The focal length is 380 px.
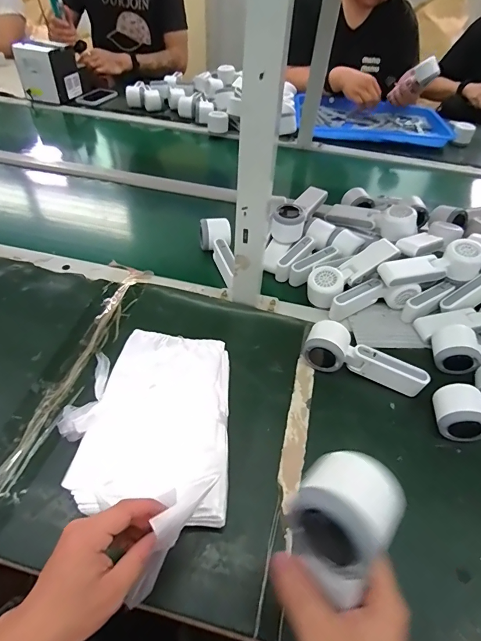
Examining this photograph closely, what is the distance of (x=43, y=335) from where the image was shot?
569 millimetres

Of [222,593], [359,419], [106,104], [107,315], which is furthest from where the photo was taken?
[106,104]

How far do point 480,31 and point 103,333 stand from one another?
5.368 feet

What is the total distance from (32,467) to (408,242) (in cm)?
63.4

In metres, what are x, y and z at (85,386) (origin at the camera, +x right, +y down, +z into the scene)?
(-0.208, 0.088, 0.507)

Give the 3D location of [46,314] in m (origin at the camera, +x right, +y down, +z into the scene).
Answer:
(-0.306, -0.010, 0.596)

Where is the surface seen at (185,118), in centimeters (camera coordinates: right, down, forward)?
(-16.8, -61.4, 114.7)

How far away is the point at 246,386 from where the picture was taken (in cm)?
52.7

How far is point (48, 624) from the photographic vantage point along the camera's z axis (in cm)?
27.3

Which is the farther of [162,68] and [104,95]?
[162,68]

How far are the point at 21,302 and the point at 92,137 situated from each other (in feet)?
3.314

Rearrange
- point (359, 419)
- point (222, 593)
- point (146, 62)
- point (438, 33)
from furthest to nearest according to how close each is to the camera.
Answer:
point (438, 33) → point (146, 62) → point (359, 419) → point (222, 593)

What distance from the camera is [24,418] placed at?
479mm

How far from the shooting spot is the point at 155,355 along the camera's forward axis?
1.641 ft

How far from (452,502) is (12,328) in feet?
2.092

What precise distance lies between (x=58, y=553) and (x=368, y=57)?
1.644 meters

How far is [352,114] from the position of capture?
125.0 cm

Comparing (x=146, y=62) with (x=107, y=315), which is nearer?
(x=107, y=315)

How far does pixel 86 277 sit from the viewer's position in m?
0.656

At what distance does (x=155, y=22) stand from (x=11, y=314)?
136.4cm

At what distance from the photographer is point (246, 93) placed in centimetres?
39.7

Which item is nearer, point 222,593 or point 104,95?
point 222,593

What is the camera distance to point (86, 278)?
655mm
